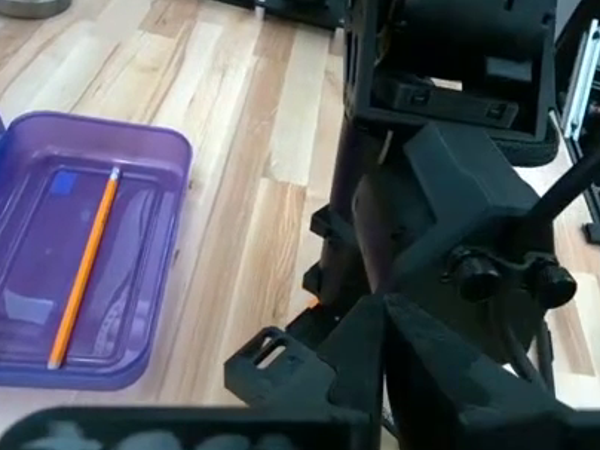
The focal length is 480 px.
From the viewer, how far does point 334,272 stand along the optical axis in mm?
249

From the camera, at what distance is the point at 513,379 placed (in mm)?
64

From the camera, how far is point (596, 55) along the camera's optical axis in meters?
0.59

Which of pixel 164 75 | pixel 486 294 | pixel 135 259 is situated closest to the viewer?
pixel 486 294

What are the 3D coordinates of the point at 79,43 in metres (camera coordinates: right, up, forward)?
(-0.230, 0.190, 0.528)

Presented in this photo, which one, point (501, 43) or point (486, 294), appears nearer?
point (486, 294)

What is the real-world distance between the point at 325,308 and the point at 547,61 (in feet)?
0.53

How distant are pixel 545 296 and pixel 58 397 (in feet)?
0.96

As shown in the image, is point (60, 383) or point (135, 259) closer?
point (60, 383)

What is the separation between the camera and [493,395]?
0.06 metres

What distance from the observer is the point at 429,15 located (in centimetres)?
16.1

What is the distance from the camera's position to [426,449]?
0.235 feet

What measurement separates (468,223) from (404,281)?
0.03 meters

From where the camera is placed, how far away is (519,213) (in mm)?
128

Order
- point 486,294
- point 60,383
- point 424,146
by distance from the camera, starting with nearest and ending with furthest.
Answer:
point 486,294
point 424,146
point 60,383

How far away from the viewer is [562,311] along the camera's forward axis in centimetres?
41.8

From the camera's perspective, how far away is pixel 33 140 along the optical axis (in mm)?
414

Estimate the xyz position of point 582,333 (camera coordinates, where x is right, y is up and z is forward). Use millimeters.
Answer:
(253, -97, 406)

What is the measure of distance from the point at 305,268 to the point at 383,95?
0.24 m

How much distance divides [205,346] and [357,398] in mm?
299

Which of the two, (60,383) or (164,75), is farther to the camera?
(164,75)

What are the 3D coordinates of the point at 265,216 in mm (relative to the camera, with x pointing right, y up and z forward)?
(-29, 8, 426)

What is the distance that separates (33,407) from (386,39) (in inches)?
11.45
